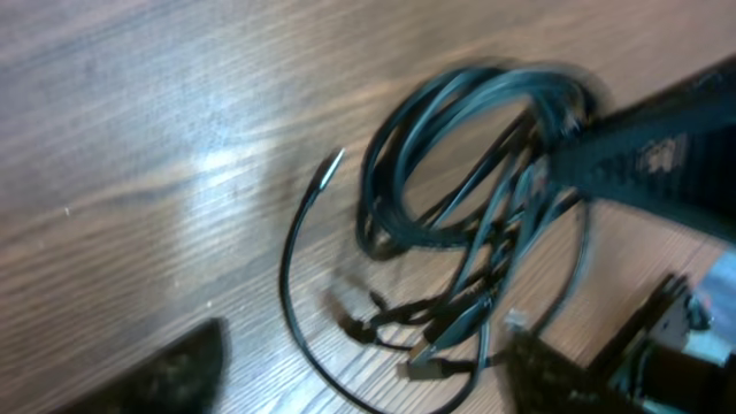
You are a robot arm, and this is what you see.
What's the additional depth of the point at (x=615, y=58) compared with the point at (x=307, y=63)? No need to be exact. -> 0.17 m.
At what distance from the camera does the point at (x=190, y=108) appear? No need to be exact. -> 0.21 m.
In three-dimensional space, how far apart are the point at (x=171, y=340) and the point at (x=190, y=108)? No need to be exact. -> 0.13 m.
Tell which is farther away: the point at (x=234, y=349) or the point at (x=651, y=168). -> The point at (x=234, y=349).
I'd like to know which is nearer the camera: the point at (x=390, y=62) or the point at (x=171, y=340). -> The point at (x=171, y=340).
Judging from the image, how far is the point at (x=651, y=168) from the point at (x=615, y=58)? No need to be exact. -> 0.36 m.
